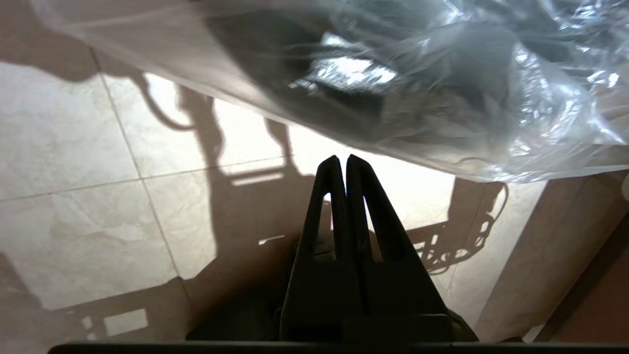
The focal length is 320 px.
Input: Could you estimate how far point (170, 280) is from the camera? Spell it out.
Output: five hundred forty-two millimetres
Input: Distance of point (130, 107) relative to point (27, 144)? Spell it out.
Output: one hundred twenty-two millimetres
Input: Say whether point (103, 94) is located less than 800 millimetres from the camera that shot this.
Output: yes
